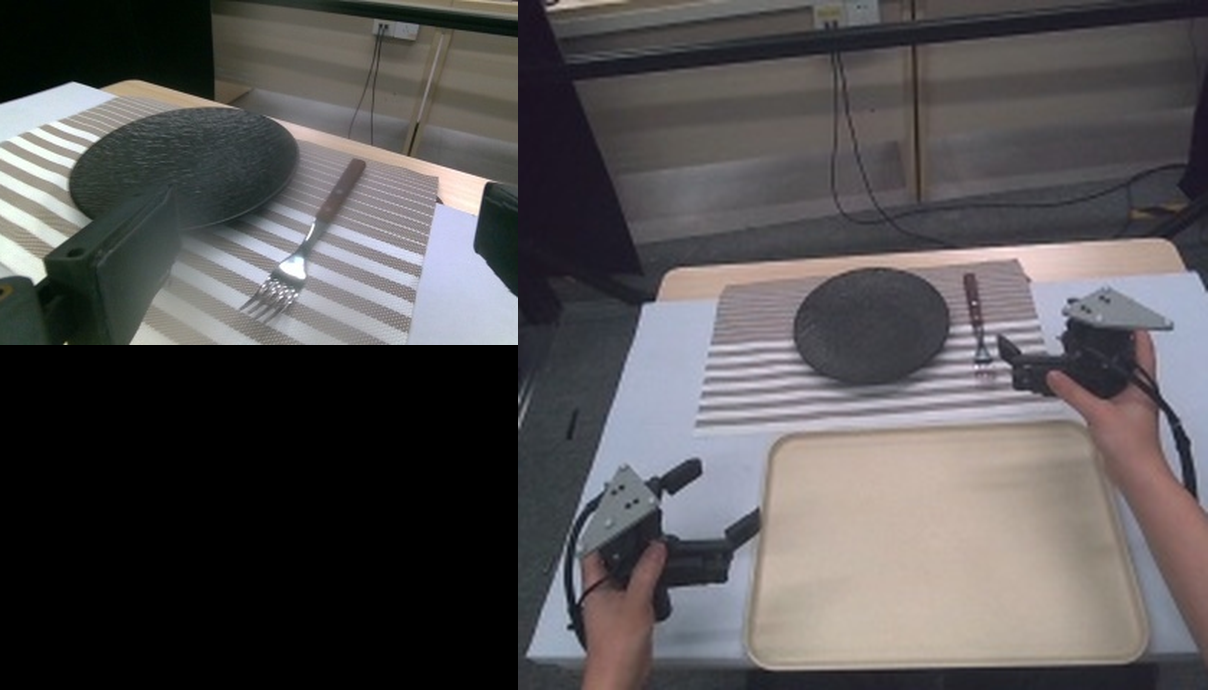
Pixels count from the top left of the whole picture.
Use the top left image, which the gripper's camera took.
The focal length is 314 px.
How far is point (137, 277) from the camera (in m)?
0.07
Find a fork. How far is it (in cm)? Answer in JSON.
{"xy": [311, 238], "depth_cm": 25.0}
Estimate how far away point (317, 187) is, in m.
0.30
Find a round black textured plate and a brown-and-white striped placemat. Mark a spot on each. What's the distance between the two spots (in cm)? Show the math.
Round black textured plate: pixel (188, 161), depth ≈ 31.7 cm
Brown-and-white striped placemat: pixel (368, 288), depth ≈ 21.6 cm
Offset in the image plane ≈ 18.4 cm
Depth offset = 31.7 - 21.6 = 10.1 cm
Distance = √(offset in the image plane² + depth offset²) = √(18.4² + 10.1²) = 21.0 cm
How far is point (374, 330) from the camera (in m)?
0.19
